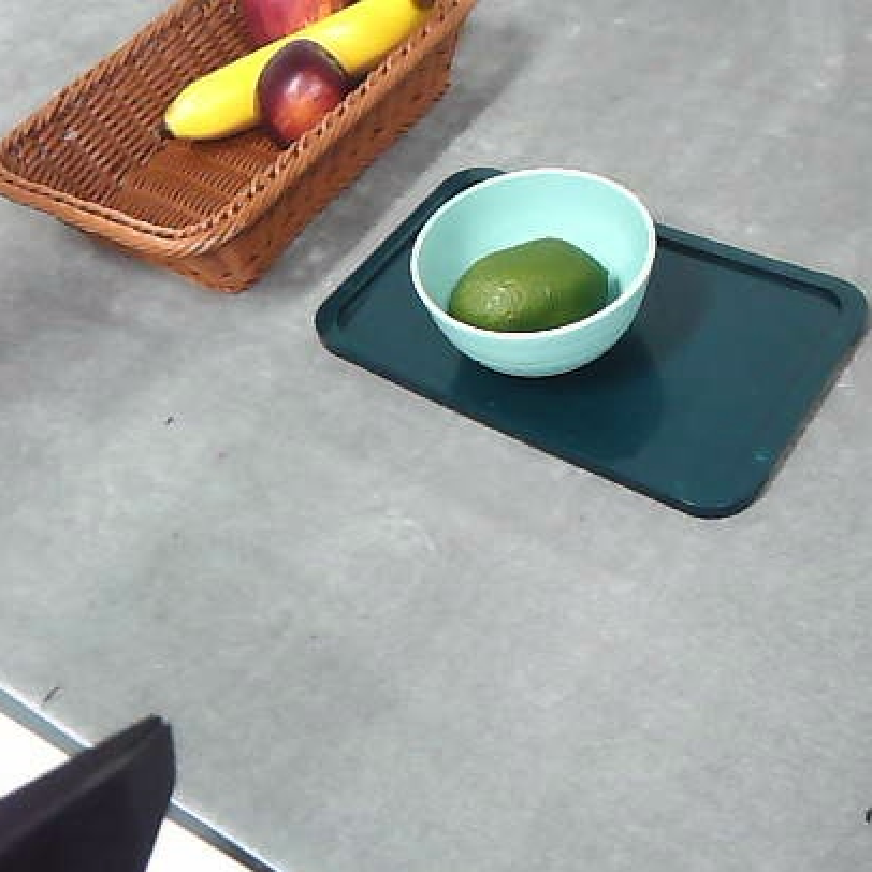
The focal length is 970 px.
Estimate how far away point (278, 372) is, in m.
0.529
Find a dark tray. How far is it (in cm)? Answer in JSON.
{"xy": [748, 353], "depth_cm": 49.3}
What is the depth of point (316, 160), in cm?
54.0
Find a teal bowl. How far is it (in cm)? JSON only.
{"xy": [471, 218], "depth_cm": 50.4}
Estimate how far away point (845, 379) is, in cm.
48.0
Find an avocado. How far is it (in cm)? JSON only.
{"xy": [529, 286], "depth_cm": 46.8}
